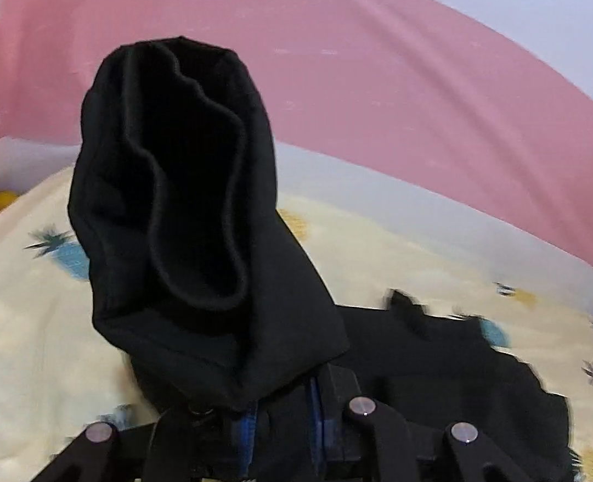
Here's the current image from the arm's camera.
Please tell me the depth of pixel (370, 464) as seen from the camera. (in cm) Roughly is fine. 6cm
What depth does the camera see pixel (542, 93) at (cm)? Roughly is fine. 62cm
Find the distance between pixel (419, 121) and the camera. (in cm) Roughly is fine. 70cm
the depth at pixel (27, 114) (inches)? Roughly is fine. 29in
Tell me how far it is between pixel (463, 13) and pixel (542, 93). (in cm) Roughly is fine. 28cm
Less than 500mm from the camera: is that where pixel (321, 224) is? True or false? false
